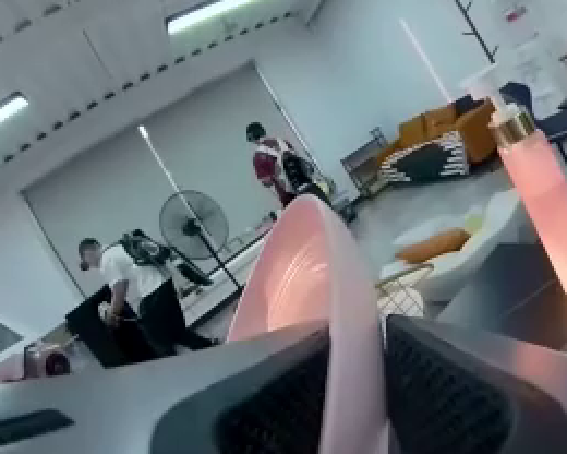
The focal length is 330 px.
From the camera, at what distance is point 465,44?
2.427m

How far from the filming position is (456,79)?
109.18 inches

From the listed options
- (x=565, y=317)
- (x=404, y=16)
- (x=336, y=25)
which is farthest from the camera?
(x=336, y=25)

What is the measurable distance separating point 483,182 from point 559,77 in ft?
3.506

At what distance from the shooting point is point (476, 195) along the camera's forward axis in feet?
7.506

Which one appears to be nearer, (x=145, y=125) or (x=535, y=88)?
(x=535, y=88)

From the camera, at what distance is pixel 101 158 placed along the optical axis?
4.025 m

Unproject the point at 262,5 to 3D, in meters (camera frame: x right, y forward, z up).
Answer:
(-0.389, 3.596, 2.689)

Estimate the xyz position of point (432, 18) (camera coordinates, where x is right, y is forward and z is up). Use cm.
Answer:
(137.9, 256.0, 202.5)

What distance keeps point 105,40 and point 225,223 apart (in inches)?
92.11

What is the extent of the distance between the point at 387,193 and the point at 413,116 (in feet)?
3.391

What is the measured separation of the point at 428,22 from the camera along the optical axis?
103.51 inches

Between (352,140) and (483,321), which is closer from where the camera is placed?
(483,321)

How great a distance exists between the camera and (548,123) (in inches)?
57.89

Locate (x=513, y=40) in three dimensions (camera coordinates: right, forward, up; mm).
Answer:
(1742, 1867, 1431)

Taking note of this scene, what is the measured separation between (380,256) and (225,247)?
2211 mm

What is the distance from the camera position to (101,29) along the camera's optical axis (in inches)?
100.42

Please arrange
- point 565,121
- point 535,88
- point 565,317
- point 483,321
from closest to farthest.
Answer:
point 565,317, point 483,321, point 565,121, point 535,88

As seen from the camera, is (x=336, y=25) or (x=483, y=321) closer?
(x=483, y=321)

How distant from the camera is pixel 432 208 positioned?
2.676m

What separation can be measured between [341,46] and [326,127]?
115.1 cm

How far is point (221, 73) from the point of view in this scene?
4138 millimetres

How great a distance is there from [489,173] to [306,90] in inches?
112.27
